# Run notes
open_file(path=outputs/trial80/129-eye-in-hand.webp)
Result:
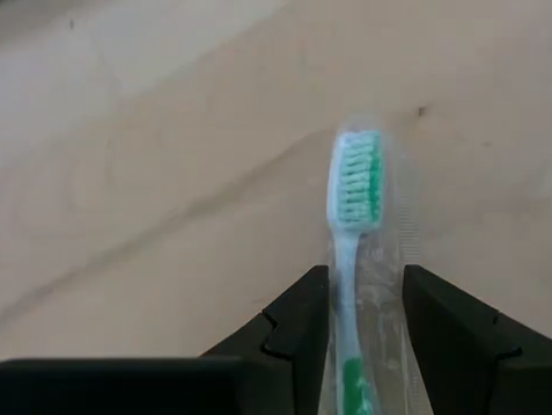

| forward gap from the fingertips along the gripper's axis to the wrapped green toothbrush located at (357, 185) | 0.5 cm |
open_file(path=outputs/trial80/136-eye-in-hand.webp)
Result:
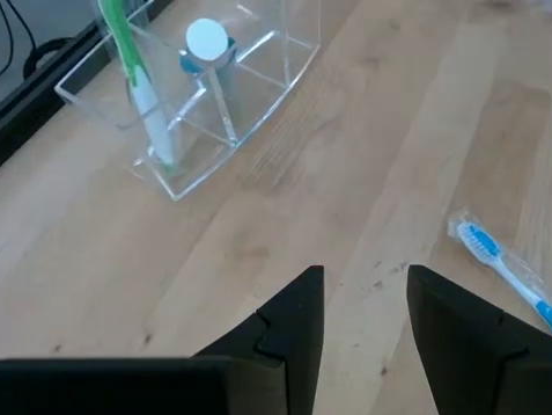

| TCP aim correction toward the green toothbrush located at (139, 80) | 12.3 cm to the left and 5.3 cm up |
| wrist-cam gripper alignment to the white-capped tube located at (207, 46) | 7.9 cm to the left and 7.1 cm up |
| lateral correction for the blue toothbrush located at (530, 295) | right |
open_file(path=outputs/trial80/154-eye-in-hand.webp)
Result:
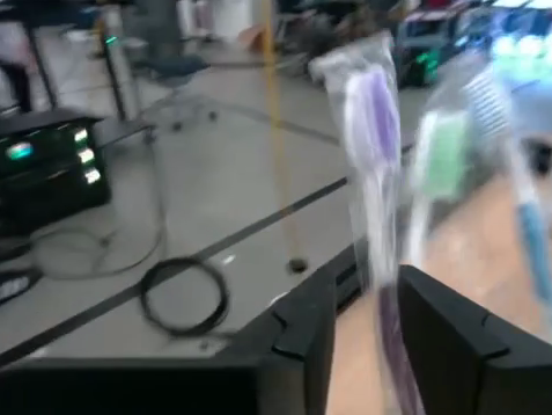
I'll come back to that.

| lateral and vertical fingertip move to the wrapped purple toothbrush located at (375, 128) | 0.3 cm to the right and 4.1 cm up |
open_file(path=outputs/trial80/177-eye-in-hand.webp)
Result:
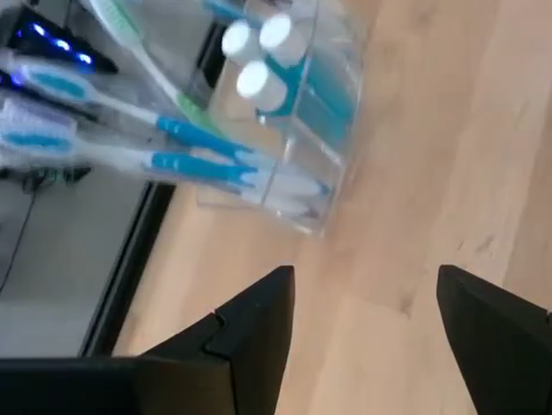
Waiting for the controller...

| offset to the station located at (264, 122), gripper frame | 5.2 cm to the left, 2.8 cm up and 14.8 cm forward |
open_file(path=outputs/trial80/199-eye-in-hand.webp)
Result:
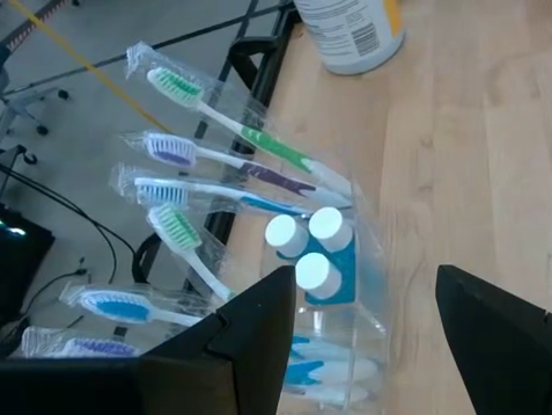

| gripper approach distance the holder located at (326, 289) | 9.2 cm |
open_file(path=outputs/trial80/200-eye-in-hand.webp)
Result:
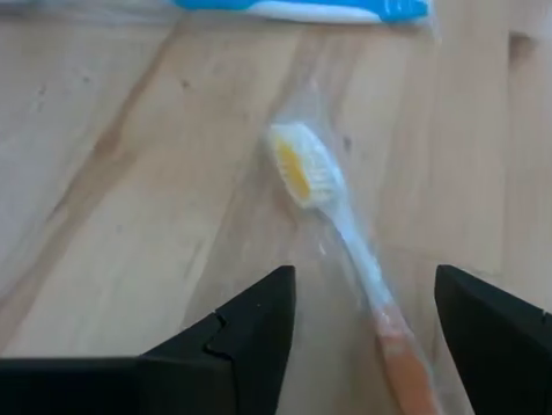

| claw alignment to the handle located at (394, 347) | 0.9 cm to the right and 2.1 cm down |
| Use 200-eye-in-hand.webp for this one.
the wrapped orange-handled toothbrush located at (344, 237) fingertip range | 2.0 cm |
